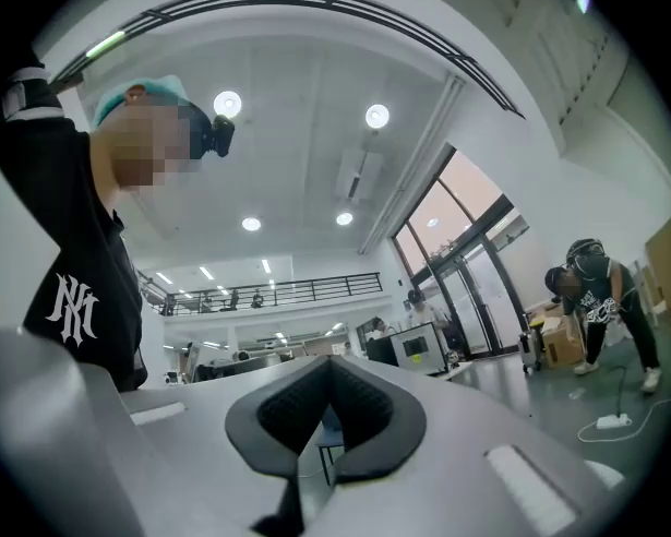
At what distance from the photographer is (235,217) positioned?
16.166ft

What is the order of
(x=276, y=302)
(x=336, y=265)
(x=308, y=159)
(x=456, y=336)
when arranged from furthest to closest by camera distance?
(x=336, y=265)
(x=276, y=302)
(x=308, y=159)
(x=456, y=336)

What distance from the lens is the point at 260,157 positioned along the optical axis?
3.670 metres

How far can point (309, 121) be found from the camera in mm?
3229

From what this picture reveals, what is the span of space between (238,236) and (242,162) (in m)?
2.832

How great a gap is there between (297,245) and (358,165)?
386.2 centimetres

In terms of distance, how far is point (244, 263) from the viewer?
20.986 ft

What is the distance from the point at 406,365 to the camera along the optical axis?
4.436ft

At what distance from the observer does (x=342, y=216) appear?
5.281m

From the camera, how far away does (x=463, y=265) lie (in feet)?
11.407

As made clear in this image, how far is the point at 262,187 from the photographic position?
4.401m

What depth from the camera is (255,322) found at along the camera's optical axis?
464.4 centimetres

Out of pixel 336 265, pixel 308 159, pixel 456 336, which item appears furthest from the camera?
pixel 336 265

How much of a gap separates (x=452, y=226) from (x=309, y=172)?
4.171m

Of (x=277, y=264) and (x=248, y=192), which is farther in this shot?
(x=277, y=264)

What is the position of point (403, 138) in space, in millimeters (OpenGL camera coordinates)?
(1848, 3530, -3658)

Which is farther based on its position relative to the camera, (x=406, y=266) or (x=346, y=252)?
(x=346, y=252)

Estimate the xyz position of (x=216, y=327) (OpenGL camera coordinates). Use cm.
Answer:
(-374.7, -186.6, -432.3)

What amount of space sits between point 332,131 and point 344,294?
5.048 meters

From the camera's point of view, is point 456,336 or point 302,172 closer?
point 456,336

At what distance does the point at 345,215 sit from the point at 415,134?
311.0 cm

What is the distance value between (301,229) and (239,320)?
12.766 feet

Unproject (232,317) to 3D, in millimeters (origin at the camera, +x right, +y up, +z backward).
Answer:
(-3202, -1510, -4517)
